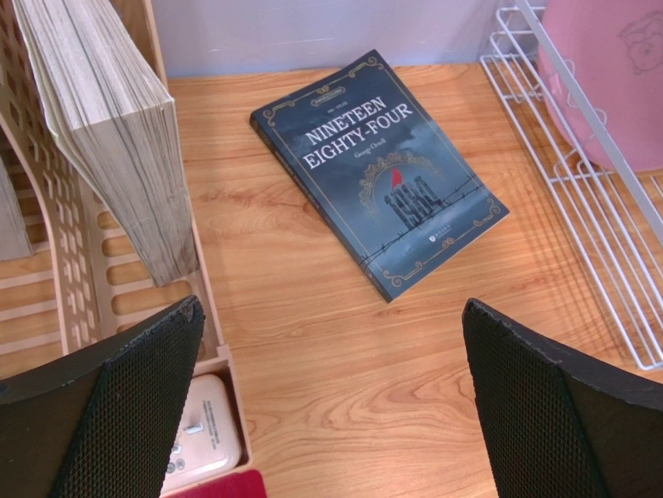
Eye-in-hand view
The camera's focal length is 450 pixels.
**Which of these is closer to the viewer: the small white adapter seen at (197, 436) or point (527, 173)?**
The small white adapter seen at (197, 436).

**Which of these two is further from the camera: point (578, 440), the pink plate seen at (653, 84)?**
The pink plate seen at (653, 84).

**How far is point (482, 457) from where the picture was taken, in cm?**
About 34.8 centimetres.

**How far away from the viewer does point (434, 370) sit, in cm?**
About 36.7 centimetres.

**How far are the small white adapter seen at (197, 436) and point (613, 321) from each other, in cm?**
About 38.4 centimetres.

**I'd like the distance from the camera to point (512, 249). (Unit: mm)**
About 428 millimetres.

